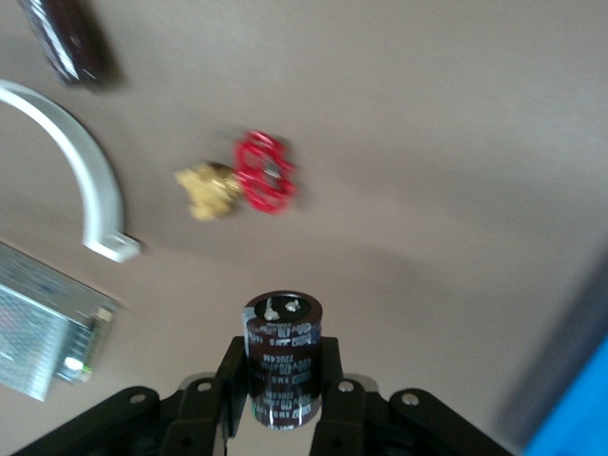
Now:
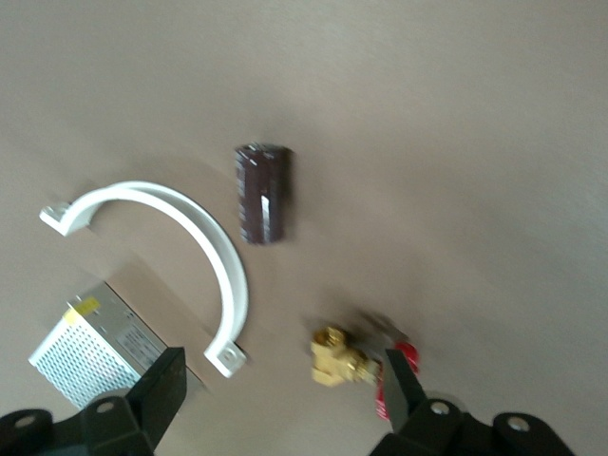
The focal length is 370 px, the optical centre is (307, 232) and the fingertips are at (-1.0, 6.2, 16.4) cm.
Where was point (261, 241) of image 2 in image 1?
[85, 82]
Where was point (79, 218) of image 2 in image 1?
out of view
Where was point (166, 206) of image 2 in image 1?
out of view
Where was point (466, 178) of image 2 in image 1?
out of view
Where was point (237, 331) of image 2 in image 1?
[118, 216]
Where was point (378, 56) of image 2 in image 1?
out of view
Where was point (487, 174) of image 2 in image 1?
out of view
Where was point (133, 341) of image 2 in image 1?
[18, 272]
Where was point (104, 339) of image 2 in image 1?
out of view
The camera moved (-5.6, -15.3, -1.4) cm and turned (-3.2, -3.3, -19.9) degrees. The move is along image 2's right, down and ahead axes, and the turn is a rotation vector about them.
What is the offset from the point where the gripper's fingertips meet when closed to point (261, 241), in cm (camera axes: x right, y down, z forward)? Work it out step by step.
Same point in image 1: (85, 82)
Lens distortion: small
Without the rotation = (85, 82) rotated by (3.2, 3.3, 19.9) degrees = (174, -2)
Shift in y = -2 - 241 = -243 px
Pixels from centre = -2 - 232 = -234 px
Depth = (focal length · move down - pixels from centre · move ahead) / shift = (370 · (-15.3) - (-234) · (-1.4)) / (-243) = (-5661 - 327.6) / (-243) = -5988.6 / (-243) = 24.6 cm
Right of the camera = (x - centre x) · depth / focal length = (261 - 307) · 24.6 / 370 = -3.1 cm
Down from the camera = (y - centre y) · depth / focal length = (241 - 232) · 24.6 / 370 = 0.6 cm
Offset = (right, down, depth) - fingertips = (-3.1, 0.6, 24.6) - (-1.0, 6.2, 16.4) = (-2.1, -5.6, 8.2) cm
Would the fingertips close on that exact spot? no
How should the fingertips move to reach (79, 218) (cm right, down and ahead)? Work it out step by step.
Same point in image 1: out of view, so can't triangulate
Depth by eye ≈ 28.8 cm
Right of the camera ≈ -18.0 cm
Down from the camera ≈ -1.1 cm
Offset = (right, down, depth) - fingertips = (-18.0, -1.1, 28.8) - (-1.0, 6.2, 16.4) = (-17.0, -7.3, 12.4) cm
Would the fingertips close on that exact spot? no
